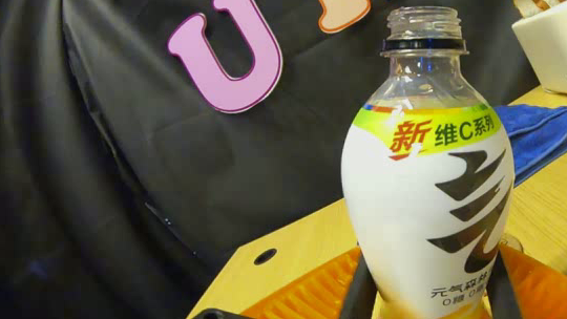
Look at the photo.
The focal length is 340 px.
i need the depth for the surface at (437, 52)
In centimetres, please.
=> Close to 8.9 cm.
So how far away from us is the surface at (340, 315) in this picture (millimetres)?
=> Maybe 102 mm.
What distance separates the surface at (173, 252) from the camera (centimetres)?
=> Looks like 83.3 cm.
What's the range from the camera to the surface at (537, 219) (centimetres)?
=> About 21.8 cm.
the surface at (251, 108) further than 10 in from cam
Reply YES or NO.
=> YES.
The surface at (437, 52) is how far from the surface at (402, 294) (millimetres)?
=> roughly 97 mm
